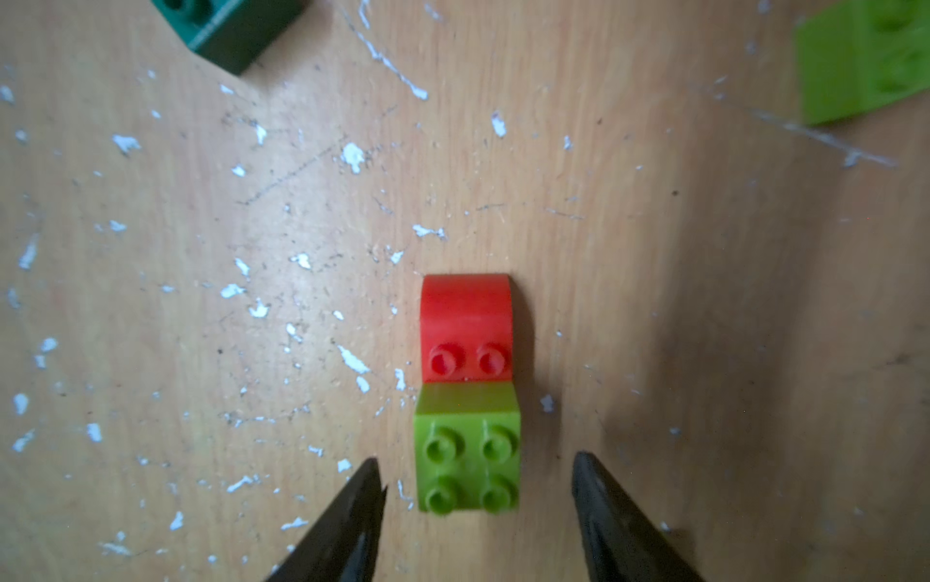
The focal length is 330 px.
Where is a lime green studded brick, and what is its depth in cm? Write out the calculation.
Pixel: (466, 417)
Edges: (415, 449), (520, 447)
Span in the image = sqrt((520 - 415)^2 + (449 - 447)^2) = 105 px
Actual span: about 3.1 cm
Depth = focal length * actual span / span in the image = 330 * 3.1 / 105 = 9.7 cm
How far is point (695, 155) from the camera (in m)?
0.116
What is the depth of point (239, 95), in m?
0.110
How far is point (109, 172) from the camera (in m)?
0.115
